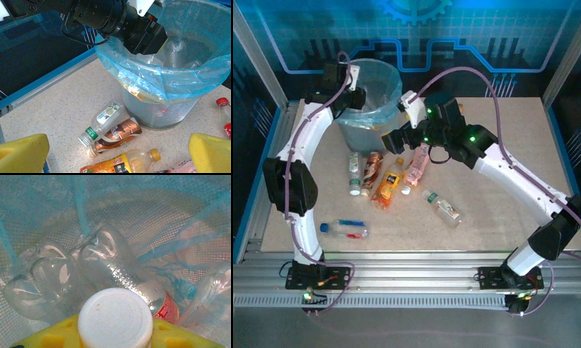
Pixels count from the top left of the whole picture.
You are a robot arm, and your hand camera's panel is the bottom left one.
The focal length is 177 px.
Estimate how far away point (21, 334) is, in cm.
14.7
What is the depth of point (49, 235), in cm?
16.8
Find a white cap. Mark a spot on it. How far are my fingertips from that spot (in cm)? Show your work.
Where the fingertips would meet: pixel (116, 328), depth ≈ 9.3 cm
White cap: pixel (115, 324), depth ≈ 6.9 cm
Ahead = object depth - fingertip depth = 6.9 - 9.3 = -2.4 cm
Right of the fingertips ≈ -0.1 cm
Down from the fingertips ≈ -1.1 cm
Straight-line distance = √(ahead² + right² + down²) = √((-2.4)² + (-0.1)² + (-1.1)²) = 2.6 cm
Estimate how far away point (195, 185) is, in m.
0.15
